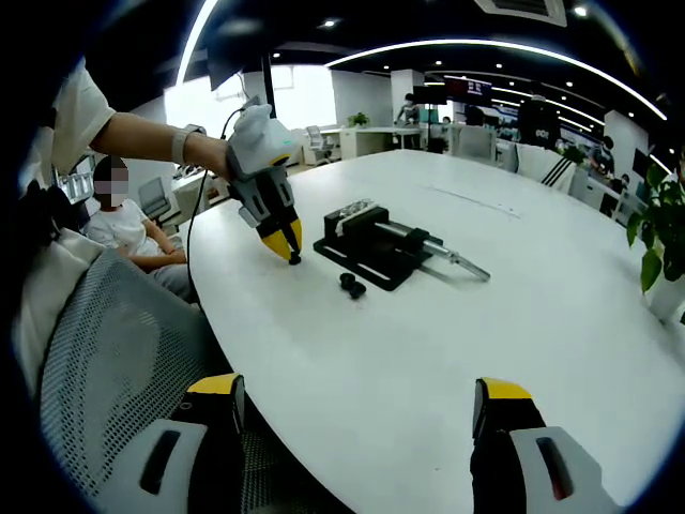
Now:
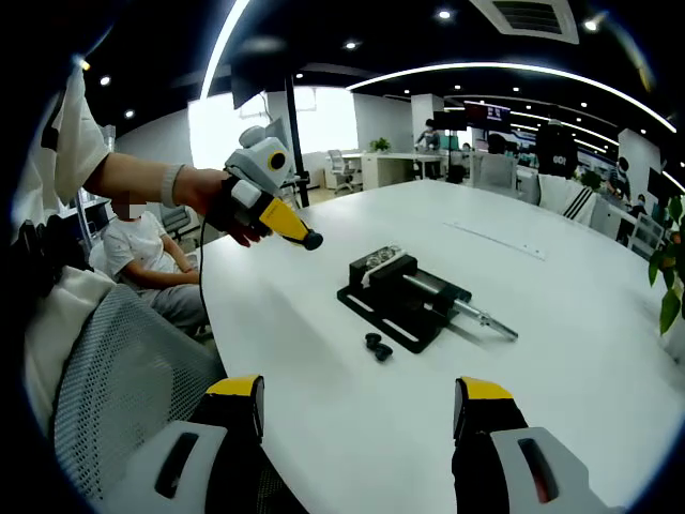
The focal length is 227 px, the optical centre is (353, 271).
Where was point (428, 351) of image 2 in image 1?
[401, 289]
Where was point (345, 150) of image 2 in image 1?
[323, 126]
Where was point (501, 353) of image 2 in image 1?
[473, 292]
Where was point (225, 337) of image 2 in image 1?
[209, 294]
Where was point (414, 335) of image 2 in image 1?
[387, 275]
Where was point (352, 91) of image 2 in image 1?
[330, 68]
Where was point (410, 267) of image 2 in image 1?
[382, 217]
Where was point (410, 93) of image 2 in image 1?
[390, 69]
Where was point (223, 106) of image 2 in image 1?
[199, 90]
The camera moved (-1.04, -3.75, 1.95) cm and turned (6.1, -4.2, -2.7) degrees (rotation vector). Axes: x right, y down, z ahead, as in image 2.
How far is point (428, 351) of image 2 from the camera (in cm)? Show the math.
Same point in image 1: (401, 289)
Lens distortion: too large to triangulate
Depth ≈ 23.2 cm
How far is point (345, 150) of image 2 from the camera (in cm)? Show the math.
Same point in image 1: (323, 126)
Lens distortion: too large to triangulate
Depth ≈ 485.3 cm
